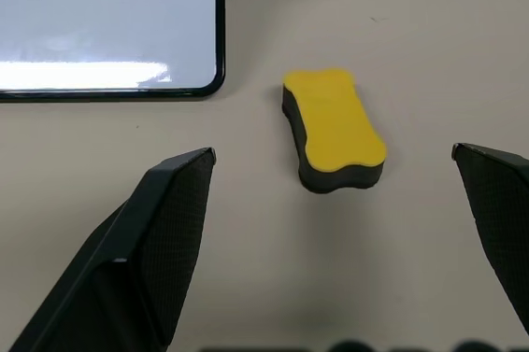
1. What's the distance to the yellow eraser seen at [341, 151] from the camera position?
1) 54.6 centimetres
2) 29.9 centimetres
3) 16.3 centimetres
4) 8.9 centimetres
3)
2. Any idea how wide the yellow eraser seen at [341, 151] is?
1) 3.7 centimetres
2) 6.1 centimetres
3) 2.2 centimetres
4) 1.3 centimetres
1)
